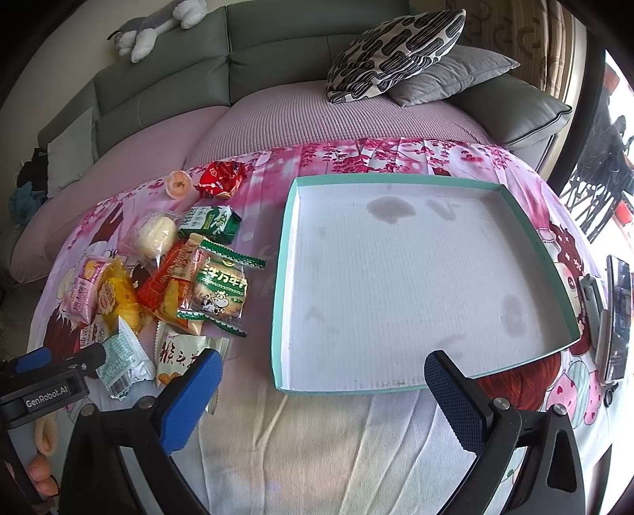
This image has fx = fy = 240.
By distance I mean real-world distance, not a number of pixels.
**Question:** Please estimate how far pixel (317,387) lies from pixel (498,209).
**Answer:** Approx. 12.3 inches.

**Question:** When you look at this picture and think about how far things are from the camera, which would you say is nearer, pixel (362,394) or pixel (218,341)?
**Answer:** Pixel (362,394).

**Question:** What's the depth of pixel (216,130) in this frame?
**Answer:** Approx. 19.0 inches.

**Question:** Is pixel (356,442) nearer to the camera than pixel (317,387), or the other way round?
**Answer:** Pixel (356,442).

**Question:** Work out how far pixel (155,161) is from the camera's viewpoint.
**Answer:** Approx. 18.8 inches.

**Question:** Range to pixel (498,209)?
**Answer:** Approx. 10.1 inches.

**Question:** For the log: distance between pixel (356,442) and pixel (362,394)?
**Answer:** Approx. 1.5 inches.

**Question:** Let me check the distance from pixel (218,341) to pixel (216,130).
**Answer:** Approx. 21.4 inches.

